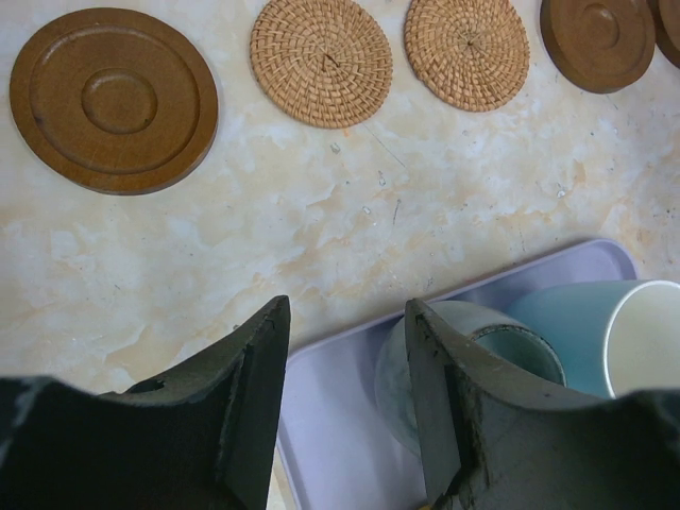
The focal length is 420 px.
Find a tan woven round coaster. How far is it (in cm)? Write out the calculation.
Pixel: (320, 52)
Endpoints: (252, 63), (391, 63)
Apparent span = 391 - 252 = 139 px
Physical span ≈ 9.7 cm
Depth = focal length × physical span / apparent span = 420 × 9.7 / 139 = 29.3 cm
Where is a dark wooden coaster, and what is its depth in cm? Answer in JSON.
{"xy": [598, 41], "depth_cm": 34.4}
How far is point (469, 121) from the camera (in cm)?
31.3
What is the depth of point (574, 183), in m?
0.337
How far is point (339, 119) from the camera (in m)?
0.280
